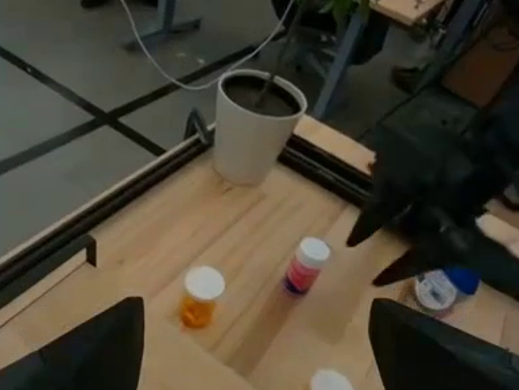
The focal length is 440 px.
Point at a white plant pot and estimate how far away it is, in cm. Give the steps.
Pixel: (254, 134)
Endpoints: (216, 125), (293, 130)
Apparent span = √((293 − 216)² + (130 − 125)²) = 77 px
Physical span ≈ 11.5 cm
Depth = focal length × physical span / apparent span = 440 × 11.5 / 77 = 65.7 cm
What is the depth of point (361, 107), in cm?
284.5
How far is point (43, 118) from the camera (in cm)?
207.0
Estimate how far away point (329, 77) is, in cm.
241.3
